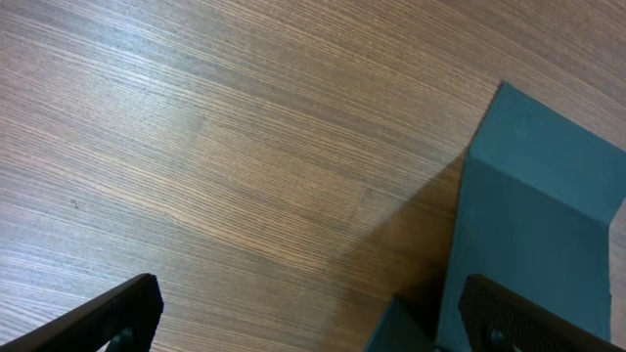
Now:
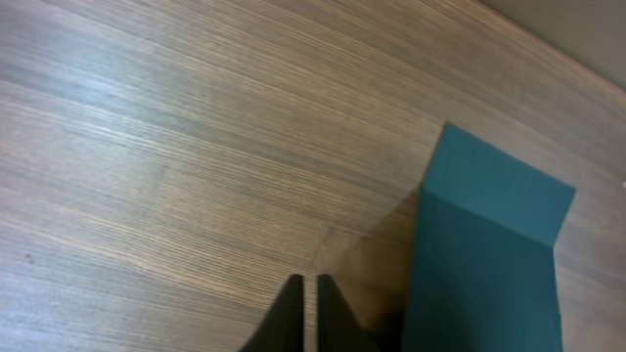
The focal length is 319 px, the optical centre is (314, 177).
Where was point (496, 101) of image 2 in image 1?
[561, 59]
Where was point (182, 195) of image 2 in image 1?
[219, 148]
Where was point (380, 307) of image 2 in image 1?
[414, 274]
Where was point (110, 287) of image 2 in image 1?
[148, 237]
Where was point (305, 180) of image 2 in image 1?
[345, 138]
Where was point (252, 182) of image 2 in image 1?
[290, 138]
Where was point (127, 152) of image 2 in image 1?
[165, 101]
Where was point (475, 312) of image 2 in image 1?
[519, 285]
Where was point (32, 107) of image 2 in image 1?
[73, 51]
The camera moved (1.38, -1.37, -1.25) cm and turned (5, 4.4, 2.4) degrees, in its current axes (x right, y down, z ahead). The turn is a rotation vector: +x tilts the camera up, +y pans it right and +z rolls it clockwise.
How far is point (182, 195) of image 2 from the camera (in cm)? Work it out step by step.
In image 1: (219, 148)
Lens distortion: small
Corrected for the turn = (219, 148) rotated by (-5, -4.4, -2.4) degrees = (191, 180)
Disparity in y = 180 - 195 = -15 px
Pixels from centre = 180 - 177 = 3 px
Depth = (focal length * move down - pixels from centre * move ahead) / disparity = (319 * (-1.37) - 3 * (-1.25)) / (-15) = (-437.03 - (-3.75)) / (-15) = -433.28 / (-15) = 28.9 cm
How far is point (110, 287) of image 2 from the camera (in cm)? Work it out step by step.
In image 1: (148, 237)
Lens distortion: small
Corrected for the turn = (148, 237) rotated by (-5, -4.4, -2.4) degrees = (115, 278)
Disparity in y = 278 - 287 = -9 px, too small to triangulate
Depth: about 28.3 cm
